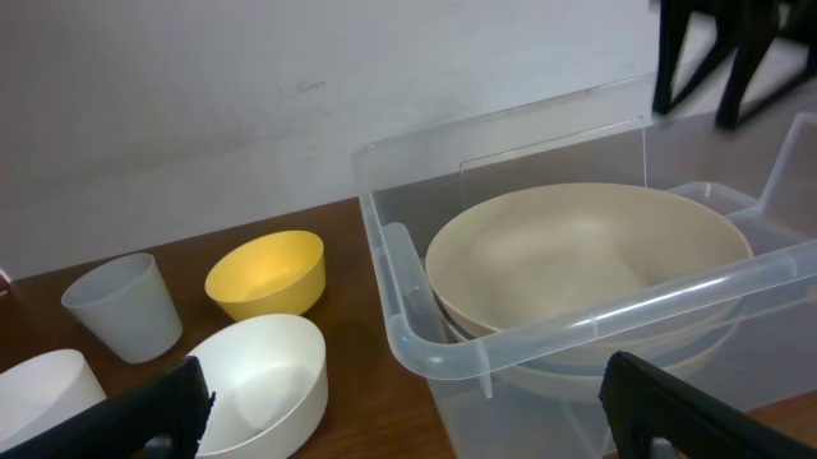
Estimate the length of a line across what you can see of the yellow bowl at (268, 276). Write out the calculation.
True span ≈ 11.3 cm
Edges: (206, 281), (323, 269)
Span in the image = √((323 − 206)² + (281 − 269)²) = 118 px
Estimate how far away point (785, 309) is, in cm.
19.2
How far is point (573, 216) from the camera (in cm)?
36.9
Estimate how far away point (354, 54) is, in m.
0.546
